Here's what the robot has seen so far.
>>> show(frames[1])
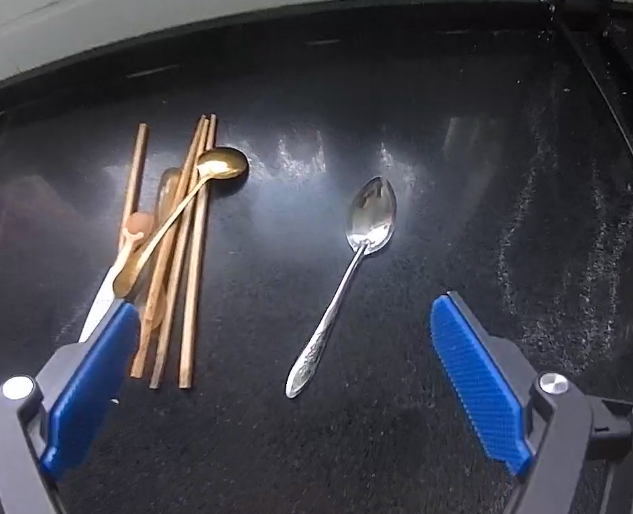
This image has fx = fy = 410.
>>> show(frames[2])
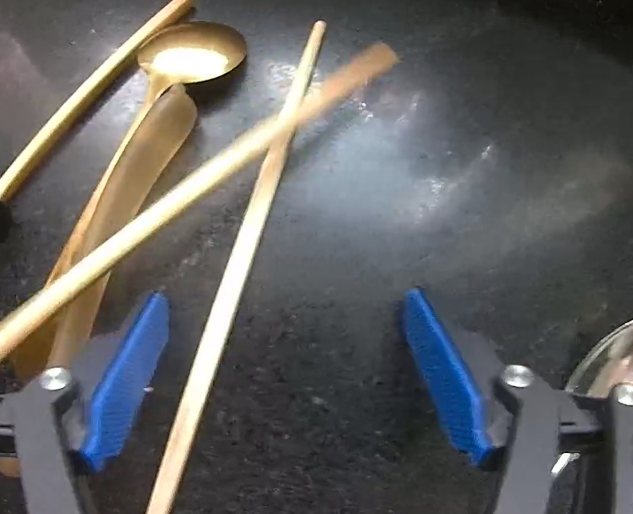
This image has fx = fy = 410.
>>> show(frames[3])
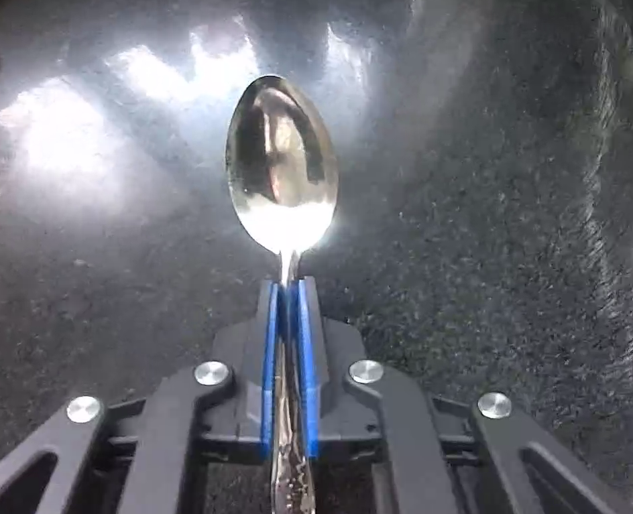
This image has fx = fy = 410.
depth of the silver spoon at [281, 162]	12.4 cm
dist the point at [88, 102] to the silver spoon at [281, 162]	9.9 cm
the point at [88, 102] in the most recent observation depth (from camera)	14.9 cm
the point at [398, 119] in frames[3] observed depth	14.5 cm
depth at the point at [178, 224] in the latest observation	14.2 cm
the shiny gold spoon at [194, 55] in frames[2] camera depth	13.7 cm
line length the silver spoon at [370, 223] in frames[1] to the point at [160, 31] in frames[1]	30.2 cm
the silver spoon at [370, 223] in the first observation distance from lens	29.1 cm
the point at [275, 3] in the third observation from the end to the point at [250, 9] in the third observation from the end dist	2.6 cm
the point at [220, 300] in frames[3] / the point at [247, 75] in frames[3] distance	8.7 cm
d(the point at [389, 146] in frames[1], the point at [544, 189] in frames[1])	13.8 cm
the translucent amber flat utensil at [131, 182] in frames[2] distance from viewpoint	12.1 cm
